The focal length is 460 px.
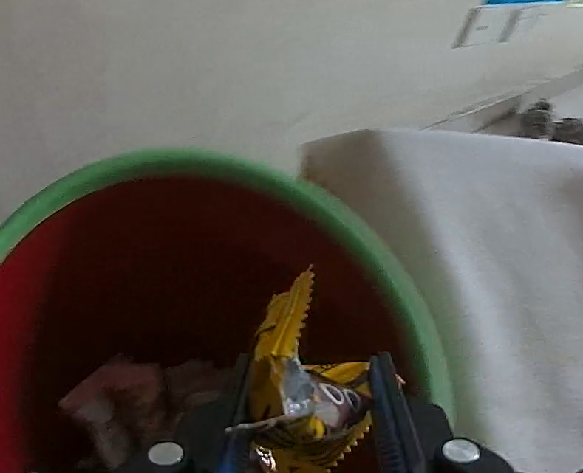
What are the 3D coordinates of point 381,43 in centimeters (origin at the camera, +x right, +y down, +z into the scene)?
(12.6, -27.8, 60.3)

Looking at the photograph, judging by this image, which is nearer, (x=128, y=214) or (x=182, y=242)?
(x=128, y=214)

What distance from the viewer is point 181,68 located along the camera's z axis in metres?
0.44

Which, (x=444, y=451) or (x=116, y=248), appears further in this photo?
(x=116, y=248)

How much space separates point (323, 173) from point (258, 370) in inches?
9.68

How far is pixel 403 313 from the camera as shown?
20.8 cm

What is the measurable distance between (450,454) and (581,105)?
1.66m

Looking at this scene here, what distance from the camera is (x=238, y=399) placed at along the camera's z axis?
9.6cm

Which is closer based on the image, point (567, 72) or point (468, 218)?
point (468, 218)

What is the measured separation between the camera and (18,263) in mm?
206

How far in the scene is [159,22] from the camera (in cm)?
37.7

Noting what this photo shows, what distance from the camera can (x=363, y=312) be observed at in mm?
229

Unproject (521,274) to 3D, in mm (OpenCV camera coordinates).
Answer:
(147, 23, 264)

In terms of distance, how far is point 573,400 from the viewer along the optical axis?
216 mm

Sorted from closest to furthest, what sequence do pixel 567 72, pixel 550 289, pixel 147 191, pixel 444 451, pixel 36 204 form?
pixel 444 451, pixel 36 204, pixel 147 191, pixel 550 289, pixel 567 72

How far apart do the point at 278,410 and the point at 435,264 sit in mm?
188

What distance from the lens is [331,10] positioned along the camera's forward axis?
19.61 inches

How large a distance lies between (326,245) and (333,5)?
38.1cm

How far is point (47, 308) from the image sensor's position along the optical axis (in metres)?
0.24

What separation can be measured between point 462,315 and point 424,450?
178mm

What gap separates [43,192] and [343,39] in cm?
45.7

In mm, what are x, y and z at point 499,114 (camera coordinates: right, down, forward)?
(556, -335, 1108)

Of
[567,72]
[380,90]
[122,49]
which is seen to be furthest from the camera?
[567,72]
